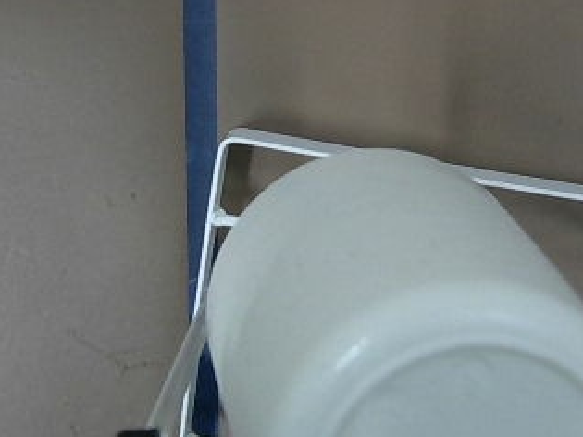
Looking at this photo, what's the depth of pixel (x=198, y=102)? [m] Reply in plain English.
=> Relative to the camera, pixel (x=198, y=102) sits at a depth of 0.270 m.
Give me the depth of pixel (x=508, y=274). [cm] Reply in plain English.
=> From where the picture was taken, pixel (x=508, y=274) is about 12.1 cm away.
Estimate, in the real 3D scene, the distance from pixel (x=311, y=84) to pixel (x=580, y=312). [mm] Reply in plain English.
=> Straight-line distance, pixel (x=311, y=84) to pixel (x=580, y=312): 159 mm.
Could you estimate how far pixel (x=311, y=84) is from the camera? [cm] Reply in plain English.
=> Pixel (x=311, y=84) has a depth from the camera of 26.6 cm.
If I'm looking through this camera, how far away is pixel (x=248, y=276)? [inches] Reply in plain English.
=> Pixel (x=248, y=276) lies at roughly 6.3 in from the camera.
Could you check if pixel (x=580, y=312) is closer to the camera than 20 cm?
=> Yes
